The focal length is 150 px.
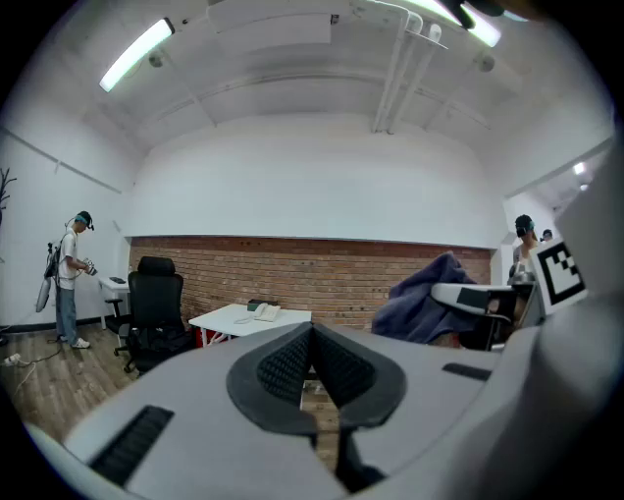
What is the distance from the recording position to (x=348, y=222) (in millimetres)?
1286

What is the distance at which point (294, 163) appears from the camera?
137.4 centimetres

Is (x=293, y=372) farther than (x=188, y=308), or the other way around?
(x=188, y=308)

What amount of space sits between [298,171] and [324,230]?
0.66m

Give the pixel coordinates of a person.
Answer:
(70, 279)

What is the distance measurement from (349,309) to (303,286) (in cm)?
49.2

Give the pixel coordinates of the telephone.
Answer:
(265, 311)

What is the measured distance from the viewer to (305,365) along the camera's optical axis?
0.09 meters

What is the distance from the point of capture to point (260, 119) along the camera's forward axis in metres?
1.49

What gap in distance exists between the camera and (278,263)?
1.40 m

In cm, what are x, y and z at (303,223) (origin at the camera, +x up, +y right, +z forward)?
(23.6, -7.4, 129.6)

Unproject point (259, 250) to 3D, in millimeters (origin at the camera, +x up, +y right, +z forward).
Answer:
(0, -522, 1423)

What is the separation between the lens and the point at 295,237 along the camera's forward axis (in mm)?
1291

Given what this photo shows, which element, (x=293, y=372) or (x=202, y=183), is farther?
(x=202, y=183)

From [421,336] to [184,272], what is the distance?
6.833ft

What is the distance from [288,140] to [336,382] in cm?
188.6

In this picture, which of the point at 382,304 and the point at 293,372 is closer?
the point at 293,372

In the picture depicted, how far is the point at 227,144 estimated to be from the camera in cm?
145.8

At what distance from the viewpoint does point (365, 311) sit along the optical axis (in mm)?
1315
